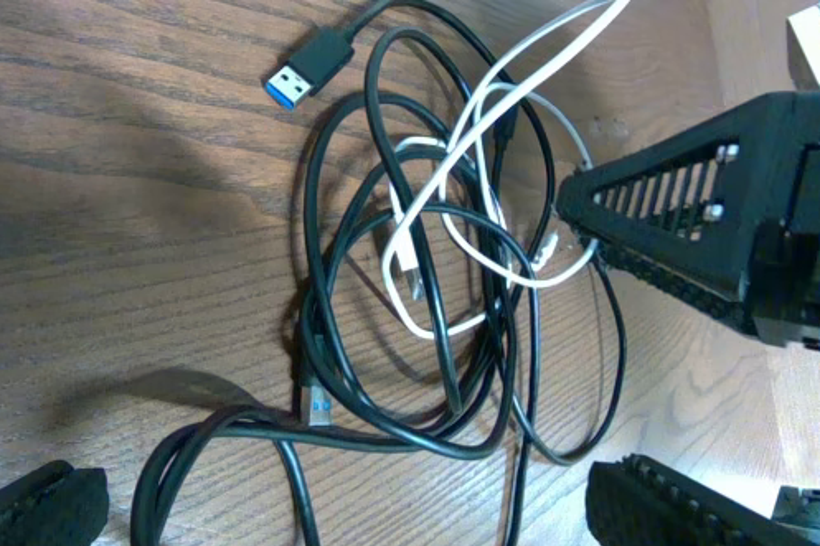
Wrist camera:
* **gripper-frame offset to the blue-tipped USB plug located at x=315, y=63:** 0.4 inches to the left, 2.5 inches up, 5.5 inches forward
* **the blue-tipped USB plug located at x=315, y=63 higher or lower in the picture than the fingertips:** higher
